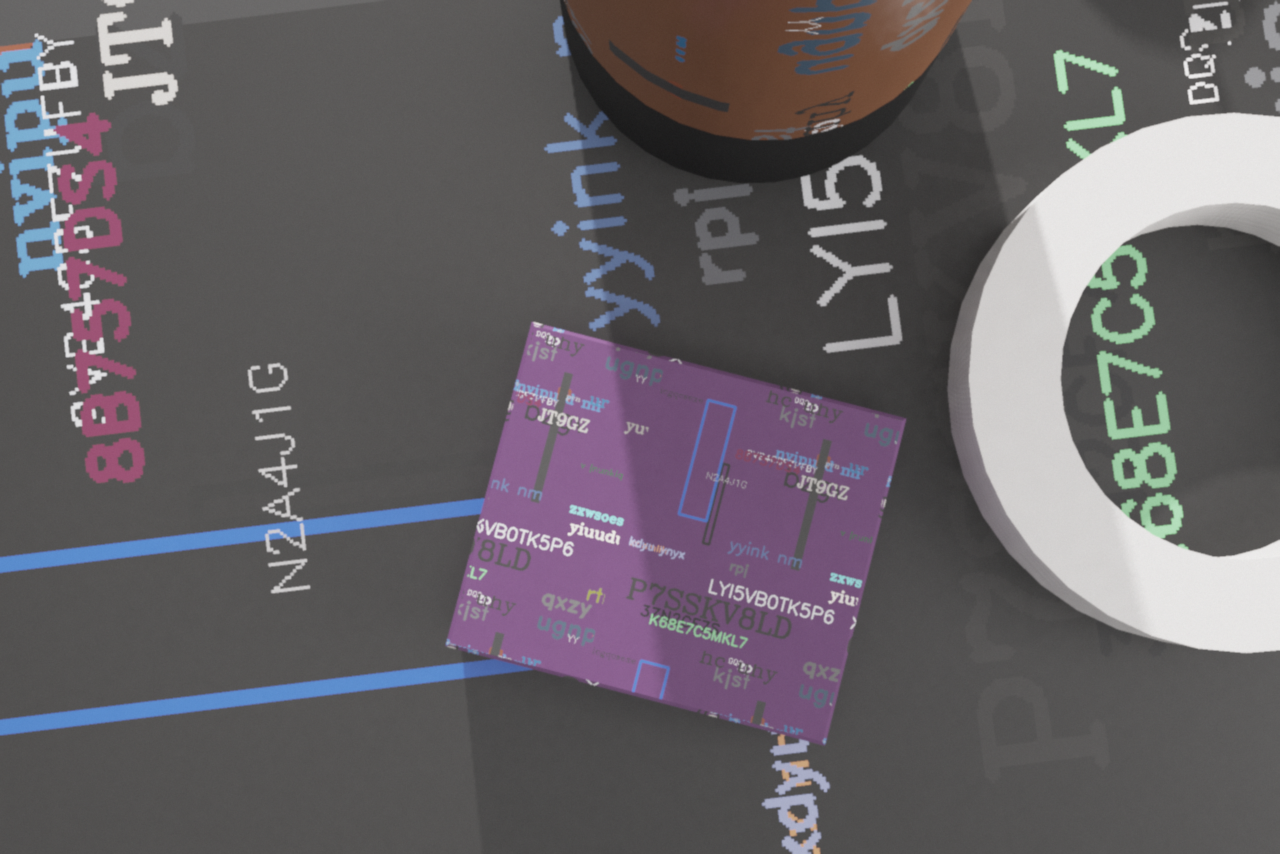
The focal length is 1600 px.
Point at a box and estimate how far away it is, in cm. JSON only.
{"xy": [677, 533], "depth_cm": 33.4}
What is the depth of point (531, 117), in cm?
36.9
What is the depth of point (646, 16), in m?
0.273
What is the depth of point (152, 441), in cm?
36.3
